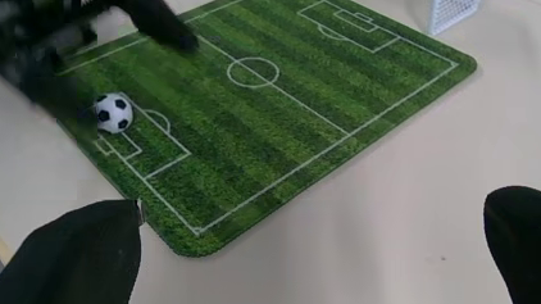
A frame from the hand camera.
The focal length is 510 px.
> width of the soccer ball at pixel [113, 108]? Use a full sentence.
The soccer ball at pixel [113, 108] is approximately 0.8in in width.
